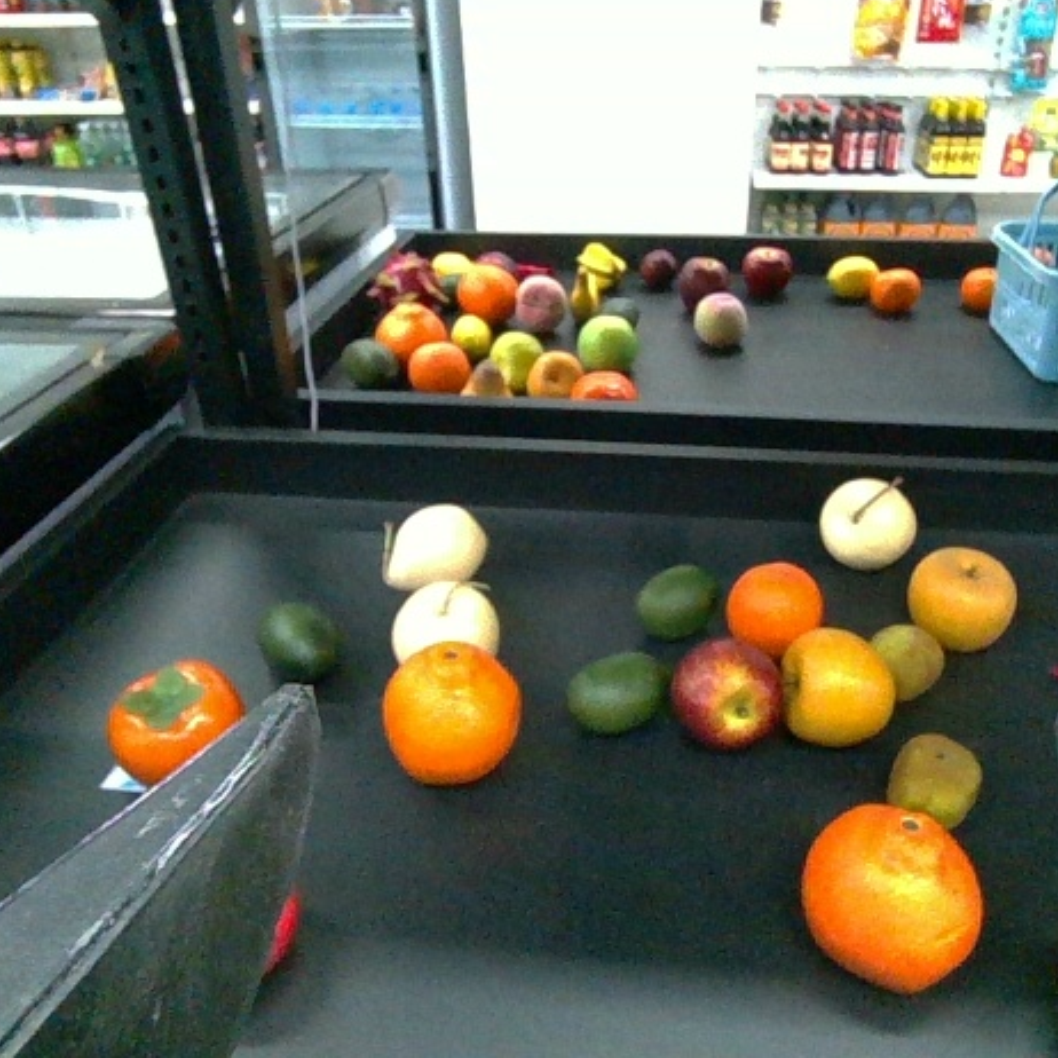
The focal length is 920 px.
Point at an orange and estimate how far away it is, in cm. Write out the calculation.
Pixel: (894, 894)
Edge pixels: (830, 958), (953, 835)
Span in the image = sqrt((953 - 830)^2 + (958 - 835)^2) = 174 px
Physical span: about 9.5 cm
Distance = focal length * physical span / span in the image = 920 * 9.5 / 174 = 50.2 cm
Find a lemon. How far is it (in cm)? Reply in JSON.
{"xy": [472, 333], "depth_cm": 130.7}
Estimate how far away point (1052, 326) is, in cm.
121.1
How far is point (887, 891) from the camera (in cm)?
47.3
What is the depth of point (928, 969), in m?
0.472
